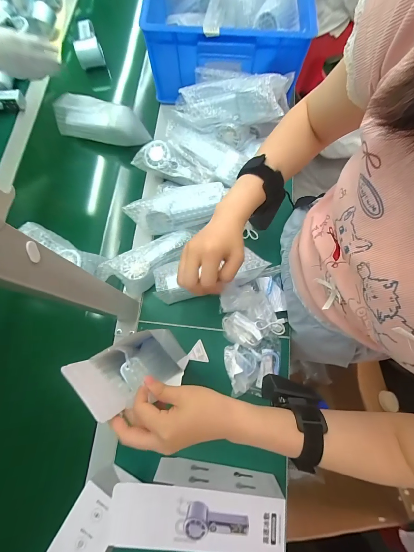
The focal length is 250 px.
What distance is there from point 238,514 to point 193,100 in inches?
27.52

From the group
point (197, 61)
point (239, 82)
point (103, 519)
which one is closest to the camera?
point (103, 519)

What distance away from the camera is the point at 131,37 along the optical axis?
122.6 centimetres

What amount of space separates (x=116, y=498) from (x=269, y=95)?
2.261ft

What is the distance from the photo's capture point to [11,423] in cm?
54.8

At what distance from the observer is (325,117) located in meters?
0.32

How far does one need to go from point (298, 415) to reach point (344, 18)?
4.783 ft

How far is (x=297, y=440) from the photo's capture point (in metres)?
0.26

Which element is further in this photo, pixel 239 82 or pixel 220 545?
pixel 239 82

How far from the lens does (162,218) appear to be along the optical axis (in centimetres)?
47.4

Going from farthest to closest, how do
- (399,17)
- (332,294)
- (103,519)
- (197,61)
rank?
(197,61) → (103,519) → (332,294) → (399,17)

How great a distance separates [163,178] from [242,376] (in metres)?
0.44

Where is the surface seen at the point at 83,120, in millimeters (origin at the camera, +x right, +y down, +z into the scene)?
(-274, -346, 555)

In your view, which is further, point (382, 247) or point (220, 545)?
point (220, 545)

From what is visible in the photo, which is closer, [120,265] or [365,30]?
[365,30]

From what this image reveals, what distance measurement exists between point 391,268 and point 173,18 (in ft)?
2.25

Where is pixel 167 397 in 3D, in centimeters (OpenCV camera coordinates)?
(-4.2, 13.0, 26.8)

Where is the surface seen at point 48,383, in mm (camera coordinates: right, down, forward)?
(-387, 261, 611)

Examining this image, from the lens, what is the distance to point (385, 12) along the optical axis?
0.18 metres

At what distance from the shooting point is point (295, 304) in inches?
17.12

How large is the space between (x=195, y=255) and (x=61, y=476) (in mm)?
581

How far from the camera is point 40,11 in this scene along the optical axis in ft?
2.03

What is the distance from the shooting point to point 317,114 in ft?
1.05
